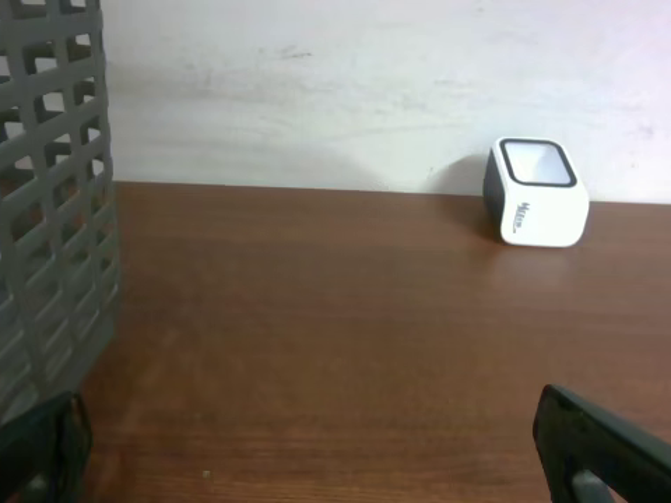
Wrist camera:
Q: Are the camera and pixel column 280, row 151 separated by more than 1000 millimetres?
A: no
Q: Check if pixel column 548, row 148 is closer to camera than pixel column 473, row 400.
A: no
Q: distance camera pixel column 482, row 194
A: 600 millimetres
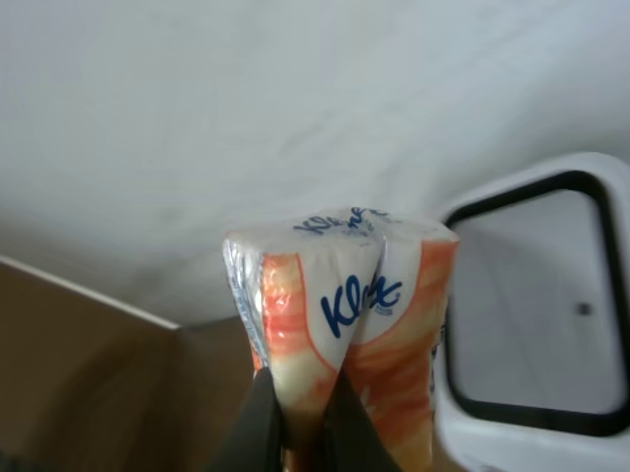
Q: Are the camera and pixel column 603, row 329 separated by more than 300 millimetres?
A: no
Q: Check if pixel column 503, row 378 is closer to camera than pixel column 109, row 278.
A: yes
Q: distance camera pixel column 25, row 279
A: 743 millimetres
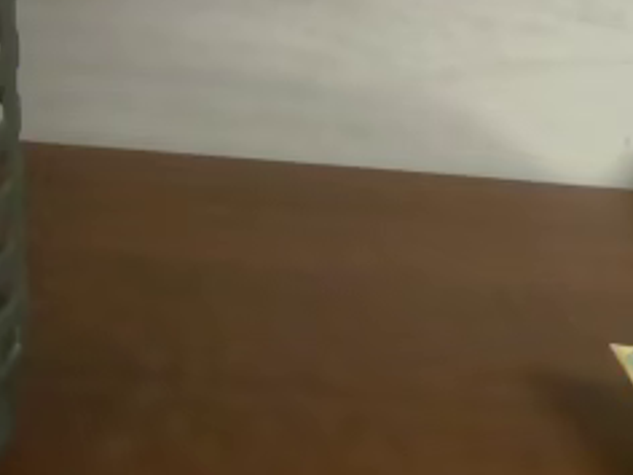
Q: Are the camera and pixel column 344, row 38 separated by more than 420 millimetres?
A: yes
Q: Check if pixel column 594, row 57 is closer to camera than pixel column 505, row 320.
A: no
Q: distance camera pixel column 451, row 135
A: 624 millimetres
